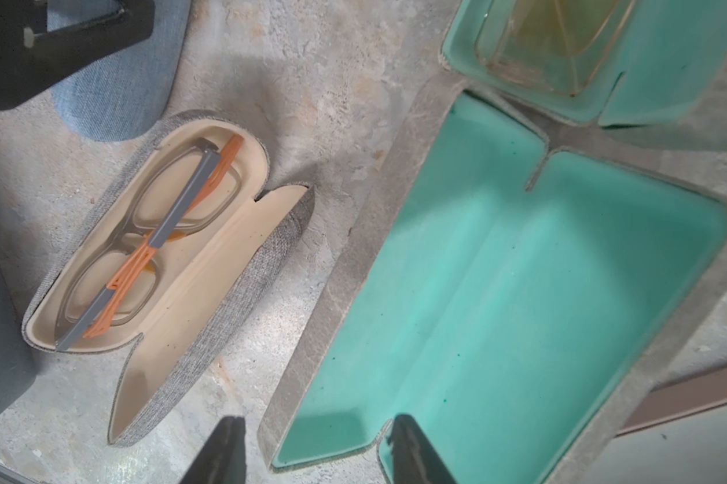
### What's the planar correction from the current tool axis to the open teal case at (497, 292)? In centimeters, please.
To center the open teal case at (497, 292) on the tool axis, the gripper moves 8 cm to the right and 2 cm down.

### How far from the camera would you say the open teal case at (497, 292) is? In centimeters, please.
The camera is 17 cm from the open teal case at (497, 292).

